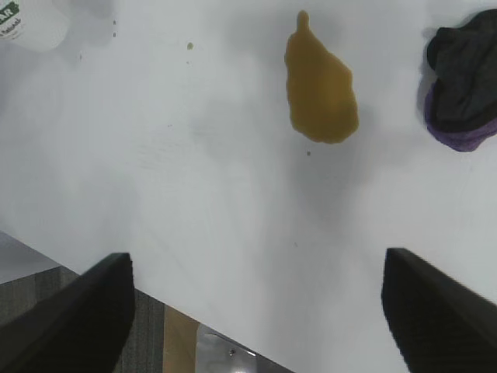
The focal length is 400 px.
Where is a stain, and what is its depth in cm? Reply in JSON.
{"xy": [320, 93], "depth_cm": 33.9}
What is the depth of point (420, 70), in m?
0.297
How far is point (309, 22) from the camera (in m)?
0.341
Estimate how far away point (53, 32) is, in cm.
54.3
